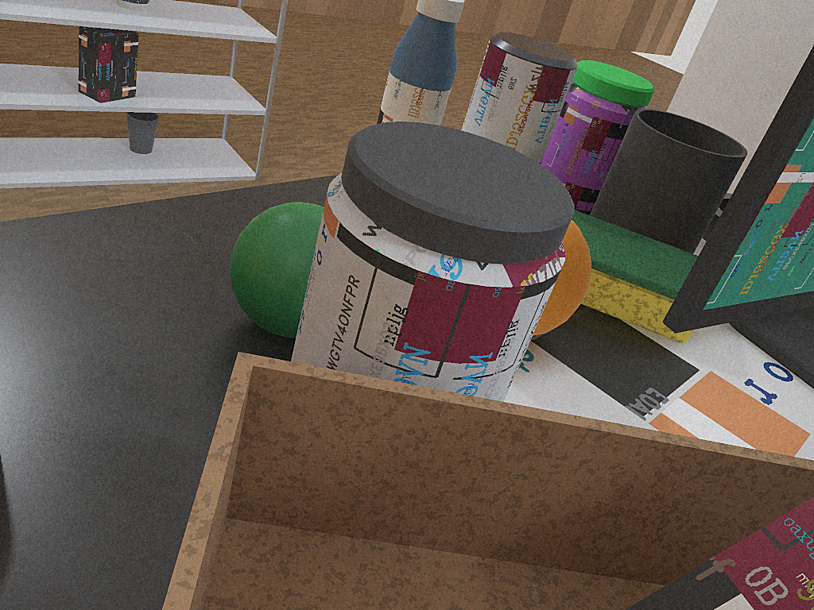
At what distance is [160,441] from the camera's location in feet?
0.940

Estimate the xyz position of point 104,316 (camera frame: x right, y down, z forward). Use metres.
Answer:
(-0.143, 0.005, 0.341)

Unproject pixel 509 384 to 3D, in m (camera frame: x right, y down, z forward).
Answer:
(0.039, 0.030, 0.273)

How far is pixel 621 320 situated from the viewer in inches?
18.26

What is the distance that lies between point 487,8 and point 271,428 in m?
4.279

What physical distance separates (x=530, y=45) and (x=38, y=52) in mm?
2180

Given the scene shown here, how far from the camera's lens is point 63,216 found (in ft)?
1.319

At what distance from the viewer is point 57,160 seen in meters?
1.667

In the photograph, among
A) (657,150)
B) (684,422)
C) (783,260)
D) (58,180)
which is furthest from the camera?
(58,180)

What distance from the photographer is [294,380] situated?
0.743 feet

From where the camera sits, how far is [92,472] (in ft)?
0.873

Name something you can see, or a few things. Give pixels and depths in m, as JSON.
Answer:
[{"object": "jar", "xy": [432, 260], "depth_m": 0.224}]

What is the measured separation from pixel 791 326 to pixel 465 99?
2.629 meters

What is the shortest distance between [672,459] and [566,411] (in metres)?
0.120

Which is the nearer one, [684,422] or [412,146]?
[412,146]

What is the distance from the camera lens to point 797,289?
33.5 centimetres

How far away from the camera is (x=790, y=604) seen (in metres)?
0.139

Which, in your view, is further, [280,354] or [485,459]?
[280,354]
